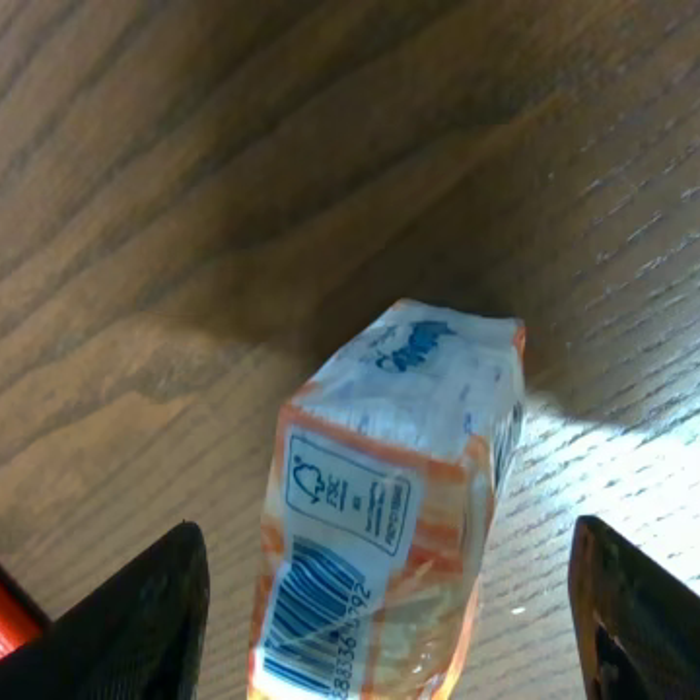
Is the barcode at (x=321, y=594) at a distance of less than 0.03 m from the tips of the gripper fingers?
Yes.

